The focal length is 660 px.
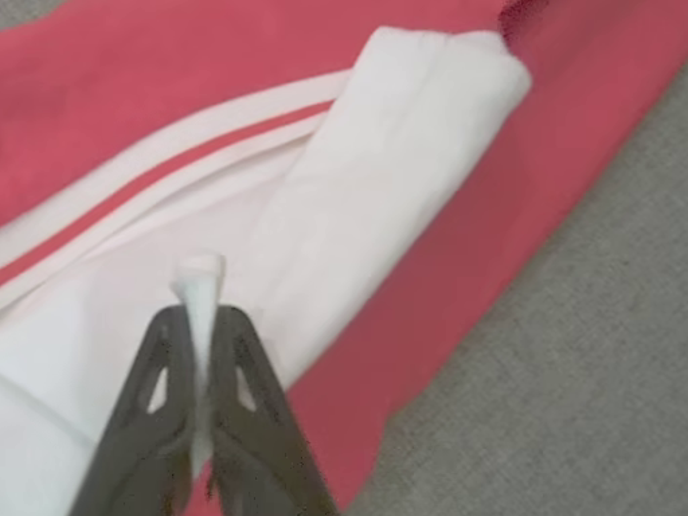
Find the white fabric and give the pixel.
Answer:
(199, 273)

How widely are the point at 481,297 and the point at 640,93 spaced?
0.316ft

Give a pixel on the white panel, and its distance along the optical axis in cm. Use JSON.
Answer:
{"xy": [362, 164], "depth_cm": 15.5}

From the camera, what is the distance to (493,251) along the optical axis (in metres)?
0.201

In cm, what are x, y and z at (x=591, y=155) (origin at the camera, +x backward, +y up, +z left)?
(-22.4, 3.2, -7.5)

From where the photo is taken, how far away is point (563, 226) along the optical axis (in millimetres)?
217

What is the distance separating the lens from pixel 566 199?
0.216m

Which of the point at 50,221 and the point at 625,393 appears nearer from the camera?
the point at 50,221

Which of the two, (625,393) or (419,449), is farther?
(625,393)

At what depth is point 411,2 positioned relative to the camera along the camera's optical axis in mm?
210

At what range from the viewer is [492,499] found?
0.602ft

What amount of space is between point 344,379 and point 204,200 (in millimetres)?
58

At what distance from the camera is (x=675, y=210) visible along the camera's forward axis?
233mm

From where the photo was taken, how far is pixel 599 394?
204 millimetres

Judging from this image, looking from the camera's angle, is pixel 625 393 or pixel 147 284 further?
pixel 625 393

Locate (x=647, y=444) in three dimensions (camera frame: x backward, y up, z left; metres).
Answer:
(-0.205, -0.053, -0.084)

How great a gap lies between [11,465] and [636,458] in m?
0.169

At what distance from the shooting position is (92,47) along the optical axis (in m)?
0.172

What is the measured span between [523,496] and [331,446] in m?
0.057
